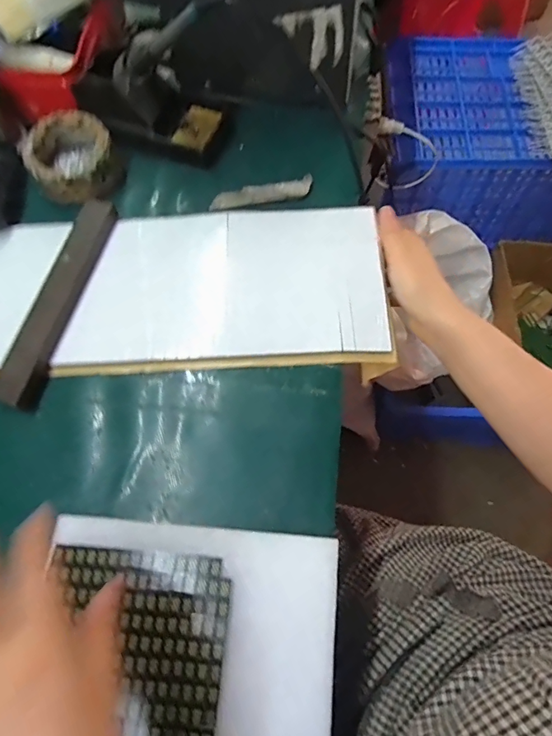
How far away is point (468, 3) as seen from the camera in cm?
116.8

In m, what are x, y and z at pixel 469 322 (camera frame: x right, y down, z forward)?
(0.154, -0.036, 0.355)

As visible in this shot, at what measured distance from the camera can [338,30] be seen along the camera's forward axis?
0.416 metres

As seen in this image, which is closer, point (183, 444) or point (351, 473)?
point (183, 444)

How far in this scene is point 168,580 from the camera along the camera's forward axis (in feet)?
1.027

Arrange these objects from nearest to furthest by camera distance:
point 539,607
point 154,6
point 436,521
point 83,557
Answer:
point 83,557 < point 539,607 < point 154,6 < point 436,521

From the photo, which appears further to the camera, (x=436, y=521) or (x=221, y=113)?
(x=436, y=521)

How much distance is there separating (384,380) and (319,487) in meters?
0.506

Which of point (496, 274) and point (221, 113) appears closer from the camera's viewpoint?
point (221, 113)

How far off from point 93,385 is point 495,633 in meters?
0.372

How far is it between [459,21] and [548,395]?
1335 mm

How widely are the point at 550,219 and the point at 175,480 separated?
1.049m

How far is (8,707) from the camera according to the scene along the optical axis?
0.617 ft

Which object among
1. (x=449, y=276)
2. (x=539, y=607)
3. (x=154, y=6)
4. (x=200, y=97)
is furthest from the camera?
(x=449, y=276)

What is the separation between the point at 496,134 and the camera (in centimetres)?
88.2

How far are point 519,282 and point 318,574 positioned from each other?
99.3cm

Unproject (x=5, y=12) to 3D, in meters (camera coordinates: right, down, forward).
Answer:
(-0.271, -0.356, 0.447)

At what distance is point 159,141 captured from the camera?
18.08 inches

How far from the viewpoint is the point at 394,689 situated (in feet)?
1.097

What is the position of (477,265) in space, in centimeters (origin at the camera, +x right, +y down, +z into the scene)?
(39.6, -20.1, 87.6)

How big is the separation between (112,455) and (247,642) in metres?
0.170

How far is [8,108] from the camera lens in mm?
475

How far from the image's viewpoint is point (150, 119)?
45.4 centimetres
